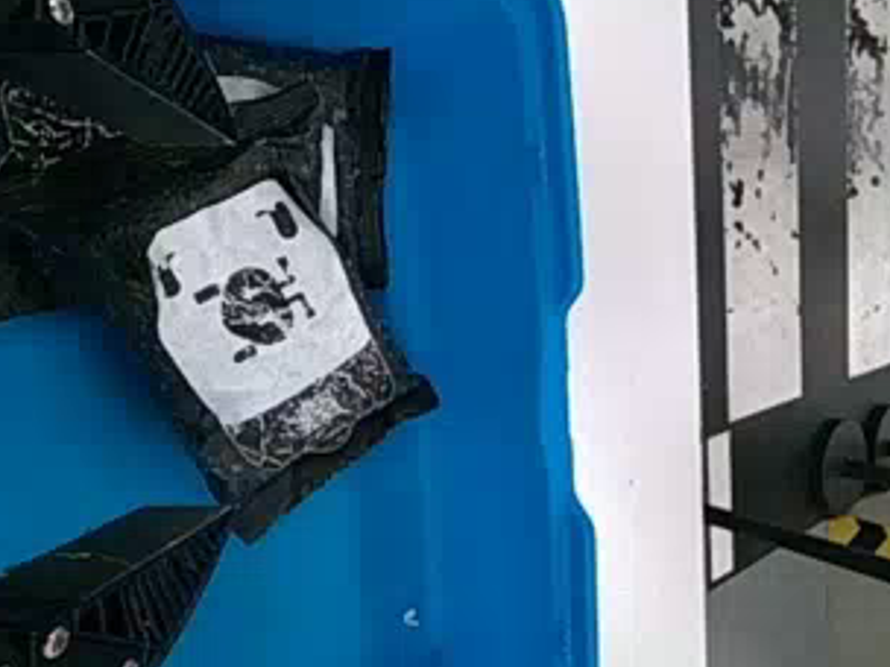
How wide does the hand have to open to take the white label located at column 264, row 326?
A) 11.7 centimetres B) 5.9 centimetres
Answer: B) 5.9 centimetres
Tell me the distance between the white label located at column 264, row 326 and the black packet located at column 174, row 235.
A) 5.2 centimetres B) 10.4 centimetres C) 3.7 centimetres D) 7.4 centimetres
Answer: C) 3.7 centimetres
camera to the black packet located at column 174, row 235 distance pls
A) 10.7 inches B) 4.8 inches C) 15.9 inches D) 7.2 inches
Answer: D) 7.2 inches
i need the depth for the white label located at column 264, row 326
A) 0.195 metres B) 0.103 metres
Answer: A) 0.195 metres
